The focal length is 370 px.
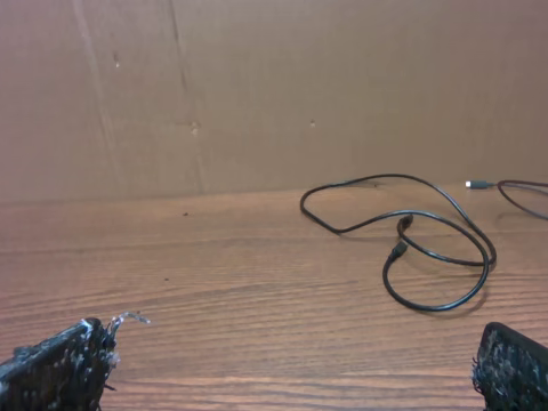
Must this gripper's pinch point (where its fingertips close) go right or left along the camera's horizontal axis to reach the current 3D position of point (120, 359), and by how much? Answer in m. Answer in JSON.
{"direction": "left", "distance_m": 0.141}

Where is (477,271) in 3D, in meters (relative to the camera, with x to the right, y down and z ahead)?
(0.225, 0.072, 0.391)

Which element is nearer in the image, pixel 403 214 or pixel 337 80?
pixel 403 214

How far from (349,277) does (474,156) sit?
352mm

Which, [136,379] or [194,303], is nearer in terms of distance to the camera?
[136,379]

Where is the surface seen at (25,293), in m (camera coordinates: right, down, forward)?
(-0.281, 0.101, 0.441)

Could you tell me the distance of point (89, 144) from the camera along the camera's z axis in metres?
0.636

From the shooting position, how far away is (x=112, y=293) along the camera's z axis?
1.389 feet

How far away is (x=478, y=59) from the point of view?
52.9 centimetres

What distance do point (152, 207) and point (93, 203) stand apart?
0.381 ft

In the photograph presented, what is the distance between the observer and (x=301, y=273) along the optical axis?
42.2 cm

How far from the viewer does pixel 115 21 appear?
552 millimetres

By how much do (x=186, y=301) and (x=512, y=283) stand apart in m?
0.342

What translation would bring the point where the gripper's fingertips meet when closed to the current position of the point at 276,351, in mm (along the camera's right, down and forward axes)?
(-3, 93, 230)

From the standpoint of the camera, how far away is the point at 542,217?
47.6cm

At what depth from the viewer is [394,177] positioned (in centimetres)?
62.3

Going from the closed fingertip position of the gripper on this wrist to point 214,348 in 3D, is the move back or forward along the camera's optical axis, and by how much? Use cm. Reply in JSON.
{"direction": "forward", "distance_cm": 24.1}

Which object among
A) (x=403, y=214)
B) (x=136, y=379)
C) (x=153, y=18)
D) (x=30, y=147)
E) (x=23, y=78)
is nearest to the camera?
(x=136, y=379)

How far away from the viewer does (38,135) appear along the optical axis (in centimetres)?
63.6

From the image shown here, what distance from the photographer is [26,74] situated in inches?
23.44

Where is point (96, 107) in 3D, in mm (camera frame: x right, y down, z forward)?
(-281, -156, 609)

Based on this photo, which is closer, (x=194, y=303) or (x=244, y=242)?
(x=194, y=303)

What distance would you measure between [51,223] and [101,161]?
0.124m

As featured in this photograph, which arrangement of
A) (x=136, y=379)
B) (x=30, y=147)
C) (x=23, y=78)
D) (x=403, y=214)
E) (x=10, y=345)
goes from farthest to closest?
(x=30, y=147), (x=23, y=78), (x=403, y=214), (x=10, y=345), (x=136, y=379)

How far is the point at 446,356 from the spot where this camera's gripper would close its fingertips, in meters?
0.262

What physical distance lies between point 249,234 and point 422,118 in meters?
0.330

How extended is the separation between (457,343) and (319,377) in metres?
0.125
